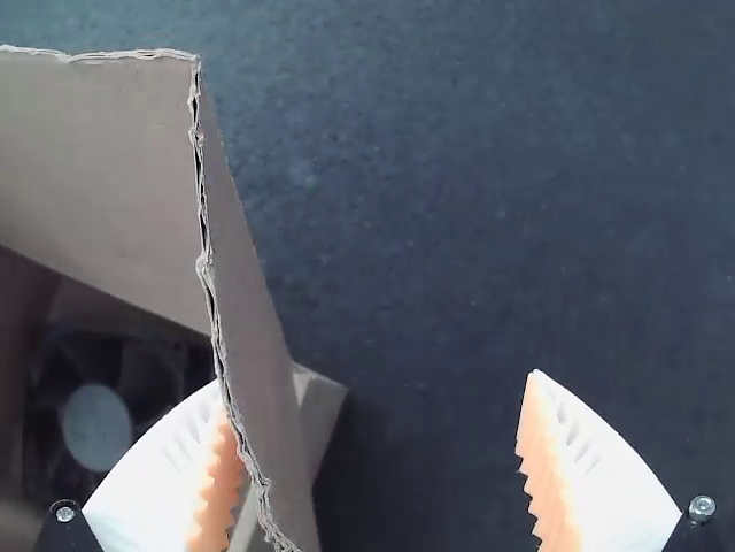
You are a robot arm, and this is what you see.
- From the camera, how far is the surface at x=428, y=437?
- About 27.4 cm
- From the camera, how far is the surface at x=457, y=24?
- About 32.3 cm
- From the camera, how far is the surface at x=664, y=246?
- About 28.4 cm
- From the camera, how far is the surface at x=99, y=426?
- About 25.8 cm
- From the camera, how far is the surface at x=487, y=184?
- About 29.9 cm
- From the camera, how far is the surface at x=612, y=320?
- About 27.8 cm
